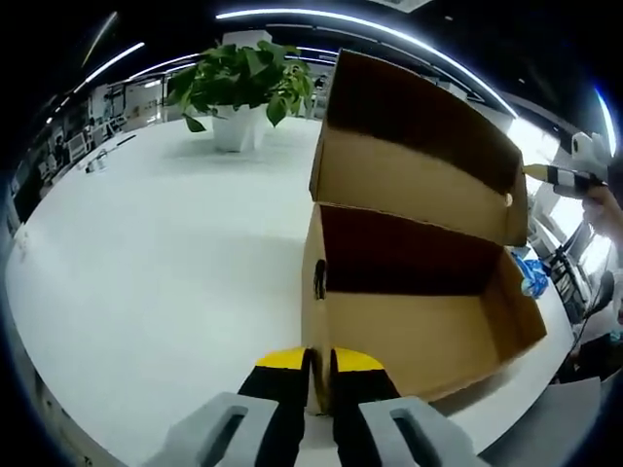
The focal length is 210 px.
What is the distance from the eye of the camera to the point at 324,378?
0.09m

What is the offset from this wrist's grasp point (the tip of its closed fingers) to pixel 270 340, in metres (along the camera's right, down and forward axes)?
(-0.044, 0.029, 0.049)

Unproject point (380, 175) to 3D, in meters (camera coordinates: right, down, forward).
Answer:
(0.056, -0.074, 0.179)

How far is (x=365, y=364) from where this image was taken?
0.09 m

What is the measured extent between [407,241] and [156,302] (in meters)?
0.27

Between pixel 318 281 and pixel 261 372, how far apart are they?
0.06 m

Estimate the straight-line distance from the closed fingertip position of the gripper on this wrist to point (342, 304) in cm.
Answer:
7.7

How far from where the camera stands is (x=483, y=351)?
0.564 feet

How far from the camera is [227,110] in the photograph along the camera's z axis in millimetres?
333

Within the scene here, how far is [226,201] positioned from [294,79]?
13.95 inches

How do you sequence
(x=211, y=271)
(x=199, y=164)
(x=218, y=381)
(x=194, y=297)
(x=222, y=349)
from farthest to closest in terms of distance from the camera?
(x=199, y=164)
(x=211, y=271)
(x=194, y=297)
(x=222, y=349)
(x=218, y=381)

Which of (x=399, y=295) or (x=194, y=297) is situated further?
(x=399, y=295)

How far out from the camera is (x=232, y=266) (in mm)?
219

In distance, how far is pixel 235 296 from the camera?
196 millimetres

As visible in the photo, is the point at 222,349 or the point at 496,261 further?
the point at 496,261

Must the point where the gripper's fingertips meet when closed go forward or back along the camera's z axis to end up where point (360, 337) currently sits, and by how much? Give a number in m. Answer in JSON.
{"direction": "forward", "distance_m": 0.053}

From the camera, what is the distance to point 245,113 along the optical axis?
358mm

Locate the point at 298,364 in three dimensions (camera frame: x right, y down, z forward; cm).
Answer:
(-1.1, 5.3, 8.8)

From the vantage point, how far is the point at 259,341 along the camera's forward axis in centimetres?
17.0

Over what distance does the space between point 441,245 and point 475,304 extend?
0.388ft

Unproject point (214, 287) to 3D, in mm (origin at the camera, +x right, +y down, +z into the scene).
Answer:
(-113, 36, 196)

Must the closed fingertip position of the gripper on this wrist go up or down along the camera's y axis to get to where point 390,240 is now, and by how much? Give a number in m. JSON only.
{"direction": "up", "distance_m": 0.063}

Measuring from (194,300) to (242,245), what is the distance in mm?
92

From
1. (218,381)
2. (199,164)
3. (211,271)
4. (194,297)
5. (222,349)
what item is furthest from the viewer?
(199,164)

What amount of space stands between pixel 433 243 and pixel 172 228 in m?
0.34

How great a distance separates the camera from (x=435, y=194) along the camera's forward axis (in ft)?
0.63

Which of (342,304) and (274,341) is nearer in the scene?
(274,341)
